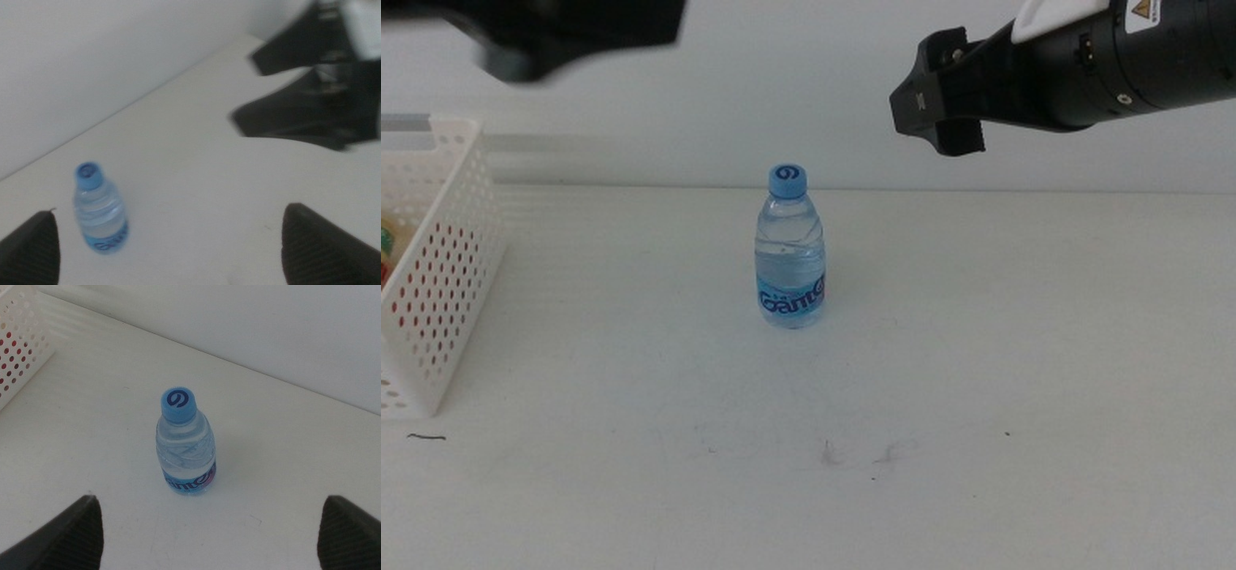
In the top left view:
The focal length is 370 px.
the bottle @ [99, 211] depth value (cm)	43
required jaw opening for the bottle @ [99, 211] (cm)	6
